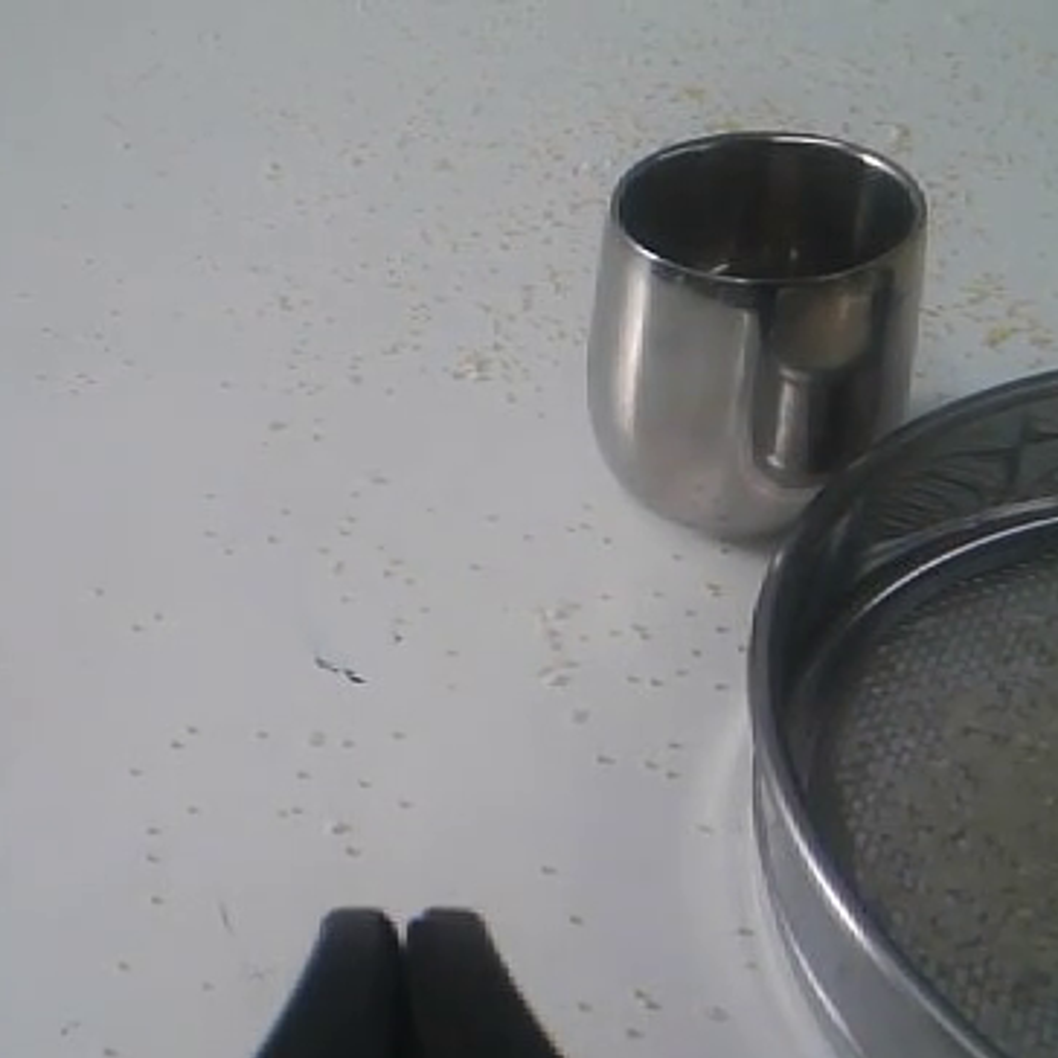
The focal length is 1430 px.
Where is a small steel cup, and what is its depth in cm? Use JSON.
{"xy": [754, 321], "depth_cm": 29.3}
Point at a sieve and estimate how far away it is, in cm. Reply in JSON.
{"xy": [1033, 626], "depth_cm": 31.2}
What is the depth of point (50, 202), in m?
0.497
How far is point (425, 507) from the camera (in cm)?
36.1
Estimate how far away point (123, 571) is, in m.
0.350
